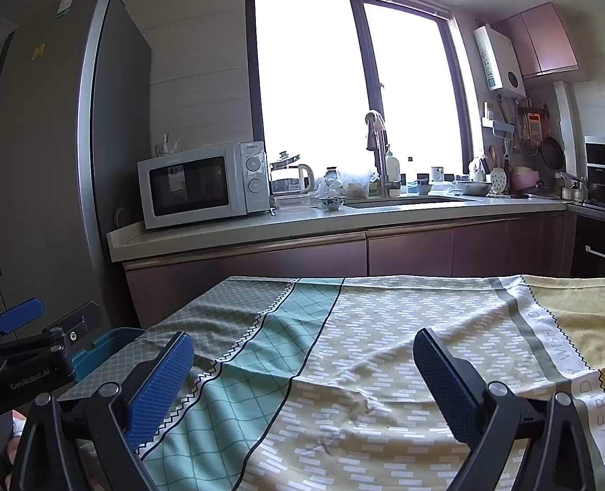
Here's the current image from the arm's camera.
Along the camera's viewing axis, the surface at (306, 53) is 126.3 centimeters out.
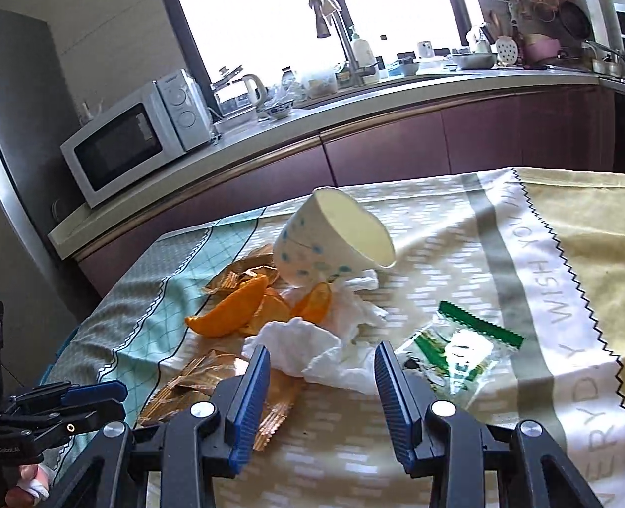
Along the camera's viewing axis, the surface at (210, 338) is 25.1 centimeters out.
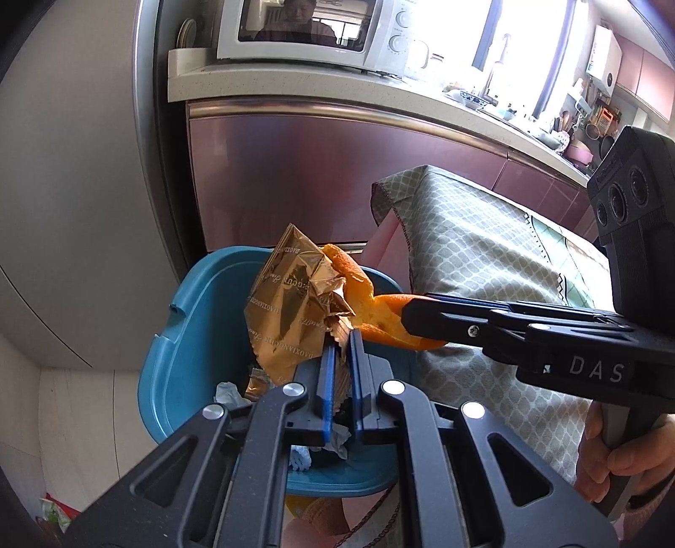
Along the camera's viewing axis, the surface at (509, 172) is 57.3 centimeters out.
